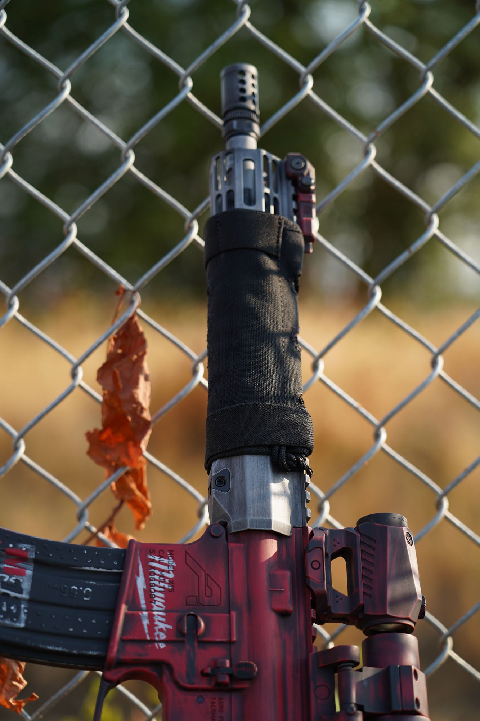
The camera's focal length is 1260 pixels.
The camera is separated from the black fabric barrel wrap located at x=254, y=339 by 25.9 in.
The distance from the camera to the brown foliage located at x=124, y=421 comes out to 29.5 in.
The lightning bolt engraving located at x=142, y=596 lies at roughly 24.1 in from the camera.
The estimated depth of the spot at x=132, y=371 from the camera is 29.6 in.
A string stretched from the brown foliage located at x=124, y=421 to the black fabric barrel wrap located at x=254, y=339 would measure 5.0 in.
